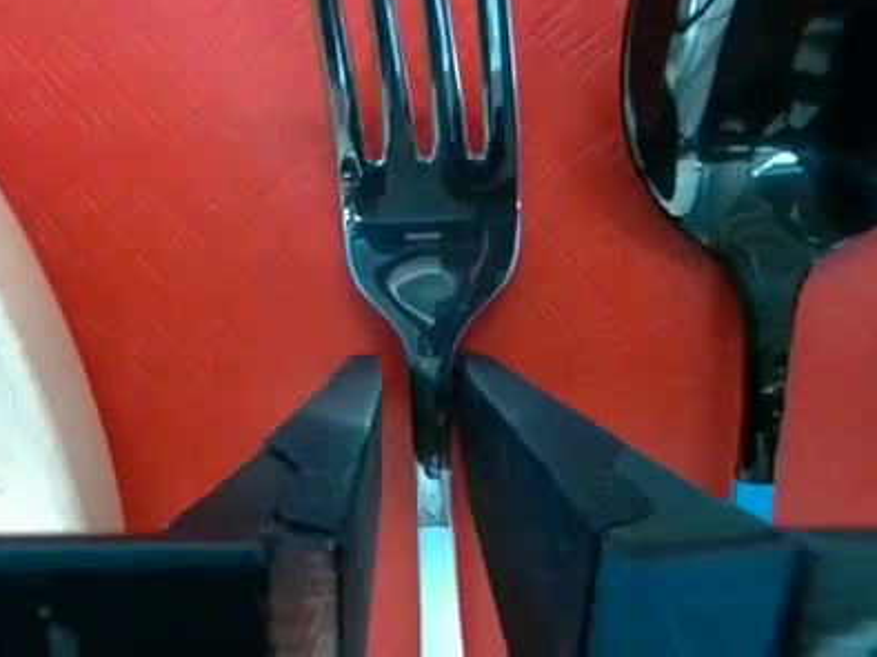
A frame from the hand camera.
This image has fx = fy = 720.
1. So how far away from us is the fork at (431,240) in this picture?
3.9 inches
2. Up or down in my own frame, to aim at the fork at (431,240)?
up
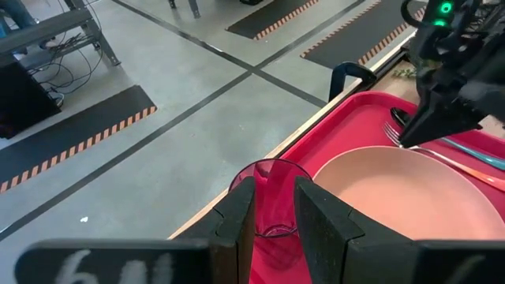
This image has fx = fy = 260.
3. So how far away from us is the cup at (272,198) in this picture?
12.3 inches
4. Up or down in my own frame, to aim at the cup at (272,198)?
down
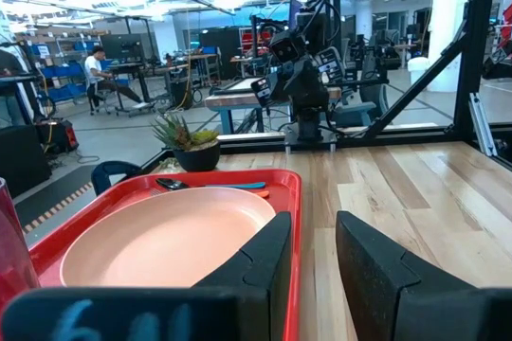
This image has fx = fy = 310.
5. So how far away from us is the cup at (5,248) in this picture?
9.0 inches
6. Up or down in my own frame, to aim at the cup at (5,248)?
down
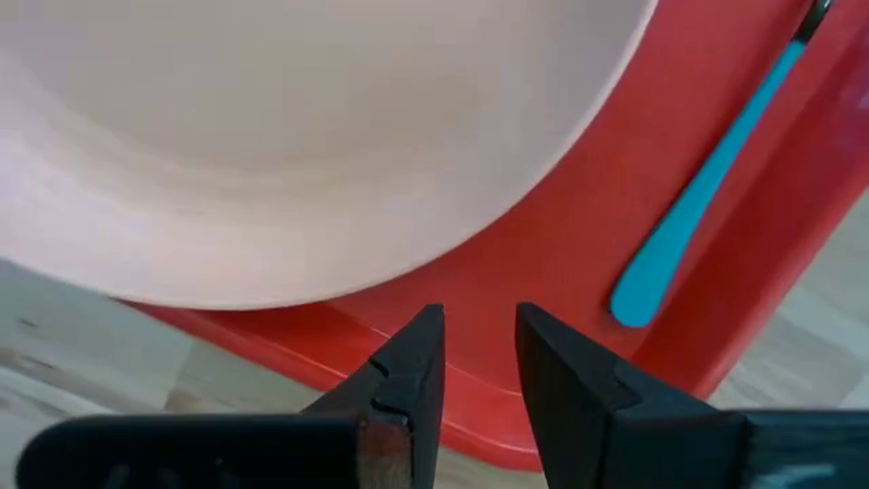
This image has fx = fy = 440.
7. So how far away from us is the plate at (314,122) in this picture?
6.1 inches
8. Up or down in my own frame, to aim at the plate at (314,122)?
up
